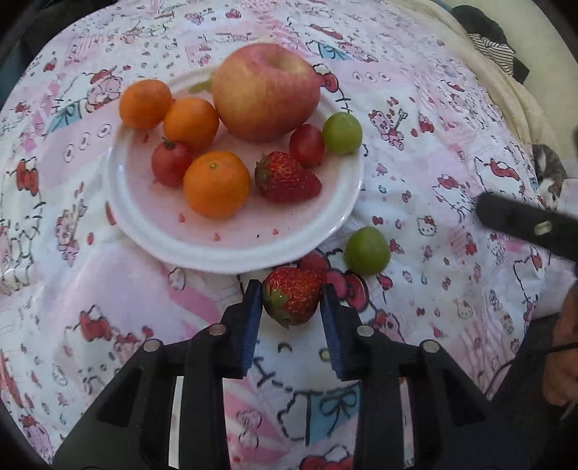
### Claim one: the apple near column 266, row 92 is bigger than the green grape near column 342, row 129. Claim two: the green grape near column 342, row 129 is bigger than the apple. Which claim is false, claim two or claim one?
Claim two

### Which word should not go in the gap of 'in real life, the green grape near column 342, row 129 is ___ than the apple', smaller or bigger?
Bigger

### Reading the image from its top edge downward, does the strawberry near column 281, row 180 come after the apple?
Yes

